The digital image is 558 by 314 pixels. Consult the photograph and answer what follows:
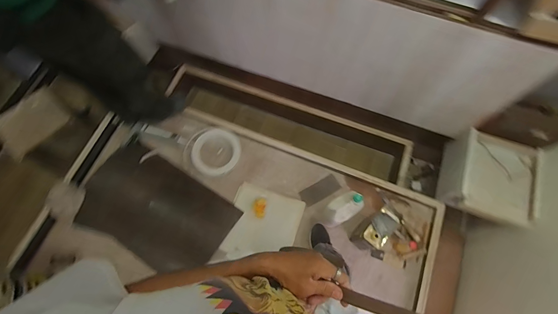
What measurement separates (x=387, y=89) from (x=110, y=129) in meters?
1.485

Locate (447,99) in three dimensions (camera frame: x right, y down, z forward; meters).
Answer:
(0.789, -0.267, 1.348)

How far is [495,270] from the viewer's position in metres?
1.483

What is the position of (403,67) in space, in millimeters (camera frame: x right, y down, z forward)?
(575, -413, 1330)

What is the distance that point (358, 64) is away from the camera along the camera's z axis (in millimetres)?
1390

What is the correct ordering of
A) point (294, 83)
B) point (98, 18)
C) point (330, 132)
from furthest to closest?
point (330, 132)
point (294, 83)
point (98, 18)

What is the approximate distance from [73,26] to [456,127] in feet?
5.416

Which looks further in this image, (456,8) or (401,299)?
(401,299)

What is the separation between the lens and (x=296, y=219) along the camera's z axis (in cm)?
147.9

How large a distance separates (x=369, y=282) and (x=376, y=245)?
32.0cm

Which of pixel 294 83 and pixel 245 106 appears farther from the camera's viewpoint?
pixel 245 106

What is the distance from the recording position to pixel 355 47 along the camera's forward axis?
1.327 meters

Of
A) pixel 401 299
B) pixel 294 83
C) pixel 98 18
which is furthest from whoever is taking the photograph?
pixel 294 83

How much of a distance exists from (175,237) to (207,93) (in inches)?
38.99

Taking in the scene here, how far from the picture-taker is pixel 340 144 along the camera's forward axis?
75.59 inches

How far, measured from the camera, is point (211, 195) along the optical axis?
1.485m

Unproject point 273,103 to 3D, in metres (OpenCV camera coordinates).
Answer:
(-0.035, -0.360, 1.925)

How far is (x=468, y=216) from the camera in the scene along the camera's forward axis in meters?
1.731

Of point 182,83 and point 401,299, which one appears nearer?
point 401,299

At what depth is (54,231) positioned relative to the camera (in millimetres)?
1431

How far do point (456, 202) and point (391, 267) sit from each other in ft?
1.510

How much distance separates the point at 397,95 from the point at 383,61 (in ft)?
0.641

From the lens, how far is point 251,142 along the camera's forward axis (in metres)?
1.592
